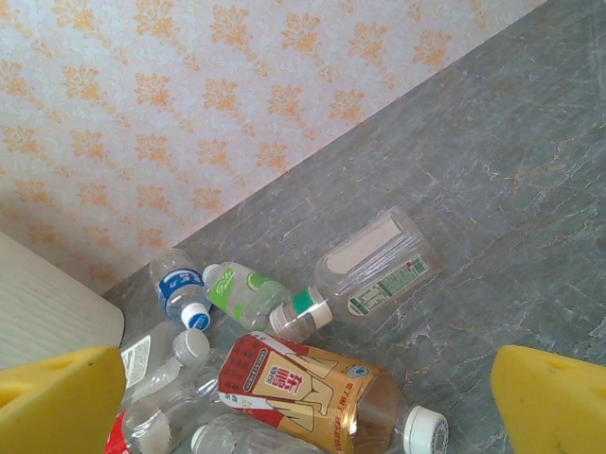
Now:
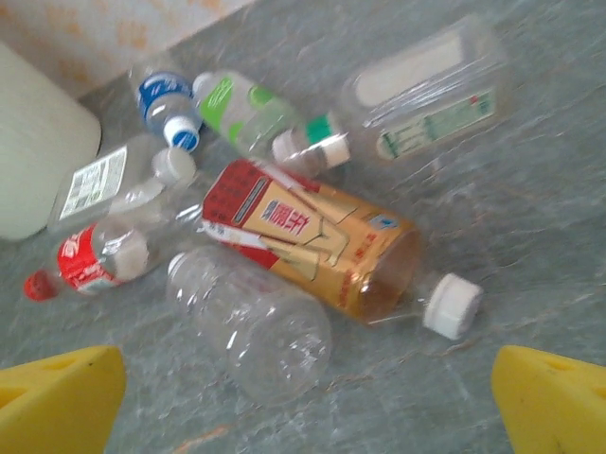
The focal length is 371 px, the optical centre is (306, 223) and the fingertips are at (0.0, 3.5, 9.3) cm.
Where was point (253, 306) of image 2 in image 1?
out of view
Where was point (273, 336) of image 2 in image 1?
out of view
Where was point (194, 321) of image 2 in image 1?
out of view
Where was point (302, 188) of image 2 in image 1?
[294, 353]
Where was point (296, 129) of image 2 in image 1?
[286, 303]
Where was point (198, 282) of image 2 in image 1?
[219, 450]
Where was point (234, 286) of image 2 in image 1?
[249, 447]
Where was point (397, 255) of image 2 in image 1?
[372, 398]
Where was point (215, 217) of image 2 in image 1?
[229, 388]
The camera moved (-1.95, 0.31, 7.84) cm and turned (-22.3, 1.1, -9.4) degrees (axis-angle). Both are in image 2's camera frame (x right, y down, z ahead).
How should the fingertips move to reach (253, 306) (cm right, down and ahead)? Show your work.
Match in image 1: out of view, so can't triangulate
Estimated depth: about 19.4 cm
Right of the camera = (x - centre x) * depth / focal length = (253 - 306) * 19.4 / 371 = -2.8 cm
Down from the camera = (y - centre y) * depth / focal length = (306 - 223) * 19.4 / 371 = 4.3 cm
Offset = (right, down, depth) - fingertips = (-2.8, 4.3, 19.4) - (0.0, 3.5, 9.3) = (-2.8, 0.8, 10.1) cm
Between the fingers? no
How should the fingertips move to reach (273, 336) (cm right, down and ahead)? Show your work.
Match in image 1: out of view, so can't triangulate
Estimated depth: about 19.0 cm
Right of the camera = (x - centre x) * depth / focal length = (273 - 306) * 19.0 / 371 = -1.7 cm
Down from the camera = (y - centre y) * depth / focal length = (336 - 223) * 19.0 / 371 = 5.8 cm
Offset = (right, down, depth) - fingertips = (-1.7, 5.8, 19.0) - (0.0, 3.5, 9.3) = (-1.7, 2.3, 9.7) cm
Between the fingers? no
